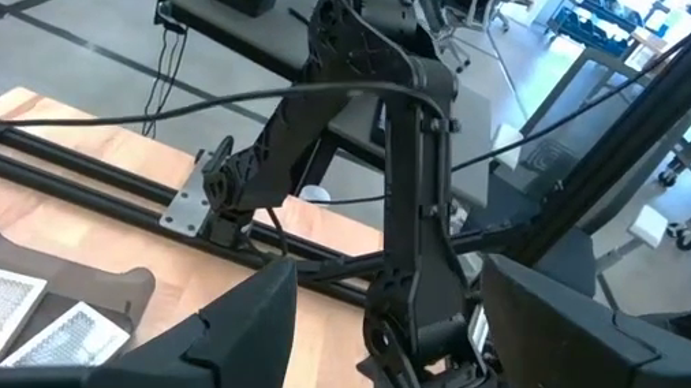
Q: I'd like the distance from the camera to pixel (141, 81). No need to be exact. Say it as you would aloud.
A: Ninety inches
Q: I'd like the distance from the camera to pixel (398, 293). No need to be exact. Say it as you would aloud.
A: Thirteen inches
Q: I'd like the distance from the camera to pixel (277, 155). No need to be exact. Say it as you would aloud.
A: Nineteen inches
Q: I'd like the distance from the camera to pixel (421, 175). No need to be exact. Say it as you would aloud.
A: Twelve inches
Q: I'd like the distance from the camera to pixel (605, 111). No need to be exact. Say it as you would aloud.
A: Sixty-four inches
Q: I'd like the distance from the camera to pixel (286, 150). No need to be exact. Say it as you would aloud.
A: Nineteen inches
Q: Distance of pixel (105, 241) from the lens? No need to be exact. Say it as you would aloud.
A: Twenty-two inches
